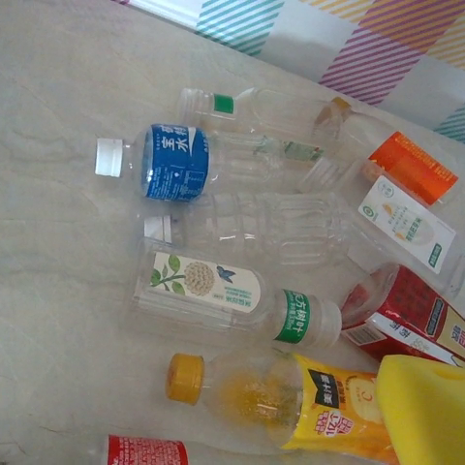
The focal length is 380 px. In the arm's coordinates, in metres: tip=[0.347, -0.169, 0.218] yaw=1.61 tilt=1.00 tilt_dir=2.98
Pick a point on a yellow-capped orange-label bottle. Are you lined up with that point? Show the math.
Yellow-capped orange-label bottle: pixel (285, 392)
Going straight down, the gripper lands at: (101, 423)
Gap right in the image ~ 0.110 m
Gap up in the image ~ 0.016 m
Image right, in the arm's axes = (cos(yaw), sin(yaw)) = (cos(1.61), sin(1.61)) = (-0.039, 0.999)
Image up, in the arm's axes = (-sin(yaw), cos(yaw)) = (-0.999, -0.039)
Move = gap right * image right + gap up * image up = 0.110 * (-0.039, 0.999) + 0.016 * (-0.999, -0.039) = (-0.020, 0.109) m
Goal = tip + move = (0.347, -0.169) + (-0.020, 0.109) = (0.327, -0.060) m
Length of the move = sqrt((-0.020)**2 + 0.109**2) = 0.111 m
Lined up (within 0.02 m)? 0.111 >= 0.02, so no
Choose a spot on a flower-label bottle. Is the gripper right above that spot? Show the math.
Flower-label bottle: pixel (207, 281)
Going straight down, the gripper lands at: (101, 423)
Gap right in the image ~ 0.057 m
Gap up in the image ~ 0.085 m
Image right, in the arm's axes = (cos(yaw), sin(yaw)) = (cos(1.61), sin(1.61)) = (-0.039, 0.999)
Image up, in the arm's axes = (-sin(yaw), cos(yaw)) = (-0.999, -0.039)
Move = gap right * image right + gap up * image up = 0.057 * (-0.039, 0.999) + 0.085 * (-0.999, -0.039) = (-0.087, 0.054) m
Goal = tip + move = (0.347, -0.169) + (-0.087, 0.054) = (0.260, -0.115) m
Length of the move = sqrt((-0.087)**2 + 0.054**2) = 0.102 m
Lined up (within 0.02 m)? 0.102 >= 0.02, so no
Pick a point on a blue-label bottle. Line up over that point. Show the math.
Blue-label bottle: pixel (173, 162)
Going straight down, the gripper lands at: (101, 423)
Gap right in the image ~ 0.033 m
Gap up in the image ~ 0.182 m
Image right, in the arm's axes = (cos(yaw), sin(yaw)) = (cos(1.61), sin(1.61)) = (-0.039, 0.999)
Image up, in the arm's axes = (-sin(yaw), cos(yaw)) = (-0.999, -0.039)
Move = gap right * image right + gap up * image up = 0.033 * (-0.039, 0.999) + 0.182 * (-0.999, -0.039) = (-0.183, 0.026) m
Goal = tip + move = (0.347, -0.169) + (-0.183, 0.026) = (0.164, -0.143) m
Length of the move = sqrt((-0.183)**2 + 0.026**2) = 0.185 m
Lined up already (within 0.02 m)? 0.185 >= 0.02, so no
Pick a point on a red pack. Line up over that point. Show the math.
Red pack: pixel (411, 310)
Going straight down, the gripper lands at: (101, 423)
Gap right in the image ~ 0.214 m
Gap up in the image ~ 0.073 m
Image right, in the arm's axes = (cos(yaw), sin(yaw)) = (cos(1.61), sin(1.61)) = (-0.039, 0.999)
Image up, in the arm's axes = (-sin(yaw), cos(yaw)) = (-0.999, -0.039)
Move = gap right * image right + gap up * image up = 0.214 * (-0.039, 0.999) + 0.073 * (-0.999, -0.039) = (-0.081, 0.211) m
Goal = tip + move = (0.347, -0.169) + (-0.081, 0.211) = (0.266, 0.042) m
Length of the move = sqrt((-0.081)**2 + 0.211**2) = 0.226 m
Lined up already (within 0.02 m)? 0.226 >= 0.02, so no
